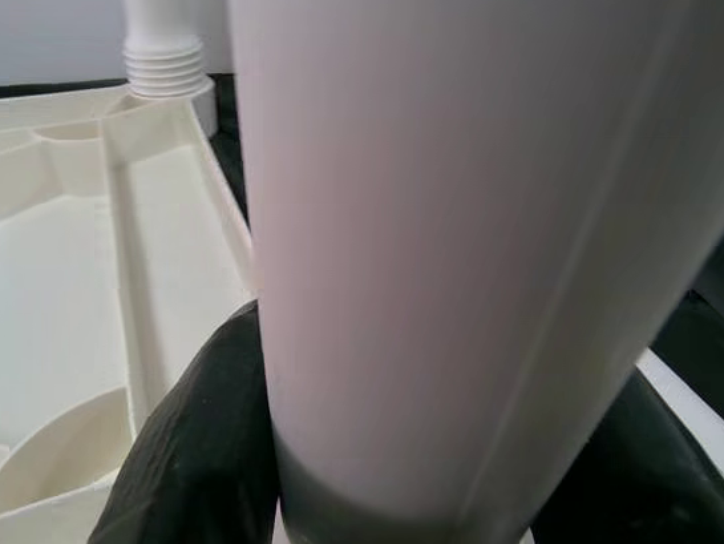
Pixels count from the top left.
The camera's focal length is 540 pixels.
Query: how much further is pixel column 122, row 127 than pixel column 343, row 503 from the cam
Result: Approximately 240 millimetres.
Query: how much further is pixel column 302, row 542 than pixel column 647, row 201 from the cam
Result: Approximately 22 millimetres.
Query: how much further is pixel column 129, row 225 than pixel column 263, row 528 from the cam
Result: Approximately 185 millimetres.
Query: Taking depth into account, what's the distance between pixel column 647, row 201 and pixel column 129, row 225?
Result: Approximately 240 millimetres.
